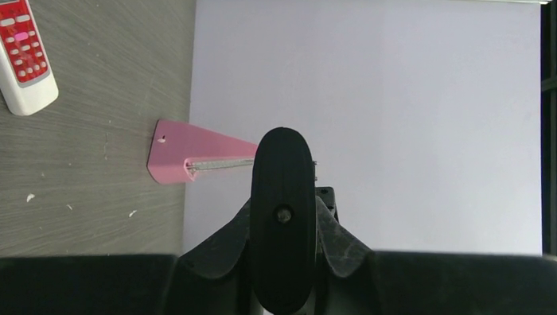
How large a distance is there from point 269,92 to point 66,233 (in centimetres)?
59.5

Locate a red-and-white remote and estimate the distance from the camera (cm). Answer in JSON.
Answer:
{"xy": [12, 35], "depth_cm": 29.8}

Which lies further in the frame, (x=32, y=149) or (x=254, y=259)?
(x=32, y=149)

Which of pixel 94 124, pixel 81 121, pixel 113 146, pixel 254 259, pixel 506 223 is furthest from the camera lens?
pixel 506 223

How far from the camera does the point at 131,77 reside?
0.554 metres

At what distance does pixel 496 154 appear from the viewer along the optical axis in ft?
2.852

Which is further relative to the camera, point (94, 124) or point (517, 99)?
point (517, 99)

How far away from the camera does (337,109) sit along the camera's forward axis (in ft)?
2.911

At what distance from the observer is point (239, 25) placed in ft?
2.968

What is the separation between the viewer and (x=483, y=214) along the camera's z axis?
864mm

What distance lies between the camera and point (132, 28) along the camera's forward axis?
54.7cm

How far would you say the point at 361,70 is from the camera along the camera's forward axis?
0.889m

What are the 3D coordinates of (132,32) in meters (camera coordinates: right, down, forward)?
(-0.231, -0.199, 0.548)

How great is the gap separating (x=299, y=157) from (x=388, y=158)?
2.775ft

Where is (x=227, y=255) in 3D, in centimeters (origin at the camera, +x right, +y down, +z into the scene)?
(-1.1, 2.2, 7.9)

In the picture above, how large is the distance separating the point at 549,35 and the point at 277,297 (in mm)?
3208

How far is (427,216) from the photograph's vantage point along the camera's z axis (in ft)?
2.852

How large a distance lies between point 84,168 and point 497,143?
92.4cm
